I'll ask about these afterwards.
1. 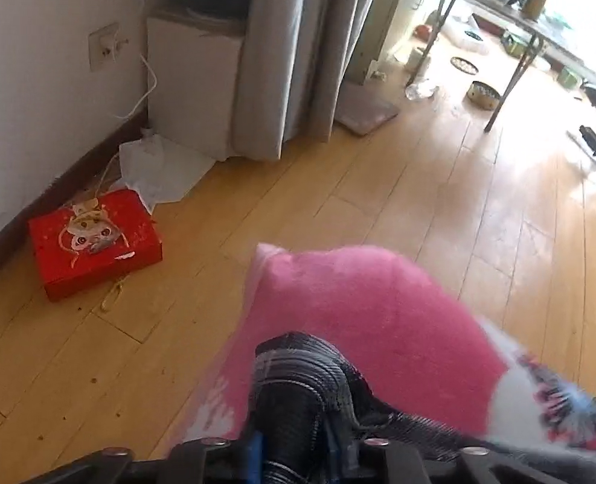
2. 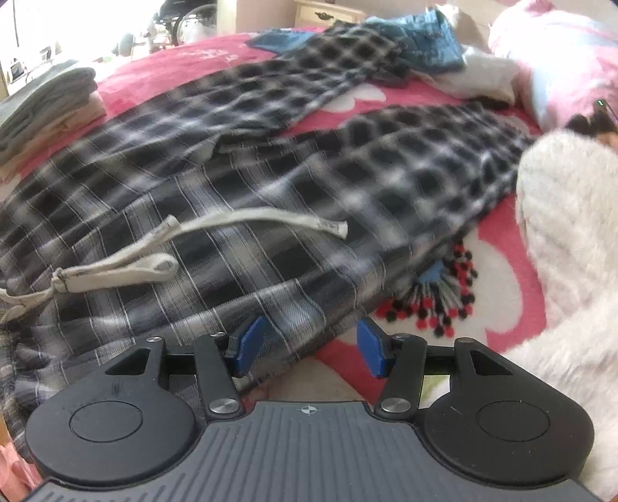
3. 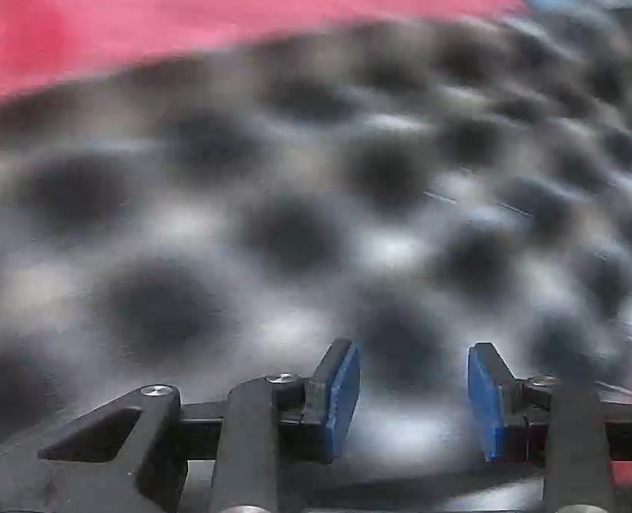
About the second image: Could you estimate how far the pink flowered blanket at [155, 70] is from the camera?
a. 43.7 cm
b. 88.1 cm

a

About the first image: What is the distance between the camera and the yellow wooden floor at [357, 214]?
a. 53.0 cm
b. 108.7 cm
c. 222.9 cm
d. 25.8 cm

b

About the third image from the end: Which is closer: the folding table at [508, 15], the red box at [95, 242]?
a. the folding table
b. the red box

b

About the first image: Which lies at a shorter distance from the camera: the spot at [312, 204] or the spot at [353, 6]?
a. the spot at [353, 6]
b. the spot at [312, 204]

a

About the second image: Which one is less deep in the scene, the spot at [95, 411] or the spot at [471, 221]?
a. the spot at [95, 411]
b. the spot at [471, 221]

a

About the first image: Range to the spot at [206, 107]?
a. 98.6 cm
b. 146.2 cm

a

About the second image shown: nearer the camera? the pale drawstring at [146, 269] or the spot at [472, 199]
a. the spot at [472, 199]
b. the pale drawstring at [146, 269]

b

